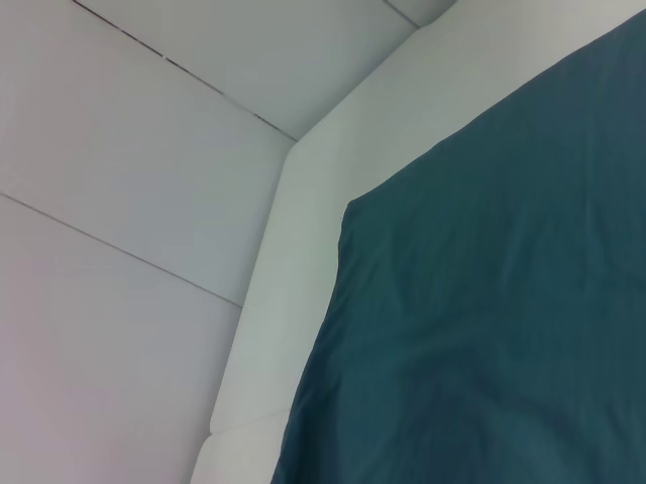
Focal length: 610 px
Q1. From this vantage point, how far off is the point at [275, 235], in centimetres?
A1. I'd say 109.3 cm.

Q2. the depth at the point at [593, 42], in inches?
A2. Estimated at 22.8 in.

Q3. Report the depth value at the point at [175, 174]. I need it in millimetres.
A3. Maybe 1070 mm.

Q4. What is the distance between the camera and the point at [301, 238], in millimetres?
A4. Approximately 983 mm.

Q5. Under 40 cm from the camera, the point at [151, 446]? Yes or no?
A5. no

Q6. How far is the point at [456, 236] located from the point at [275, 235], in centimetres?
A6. Looks like 52.7 cm.

